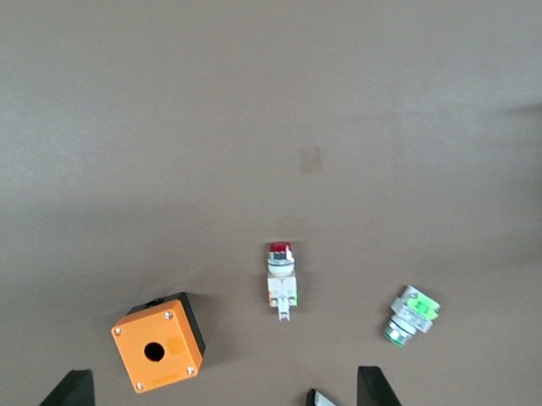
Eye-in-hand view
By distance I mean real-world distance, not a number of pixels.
Question: What's the distance between pixel column 213, row 203 and pixel column 109, row 395? No need to be exact.
Answer: ~27 cm

Question: What's the distance between pixel column 485, row 367 and pixel column 10, row 313? No need to be exact.
Answer: ~57 cm

Question: What's the distance between pixel column 369, row 174 and pixel column 253, row 151? No need to be exact.
Answer: ~13 cm

Question: Estimate depth: pixel column 369, row 174. No need to be exact.
Answer: Its depth is about 50 cm.

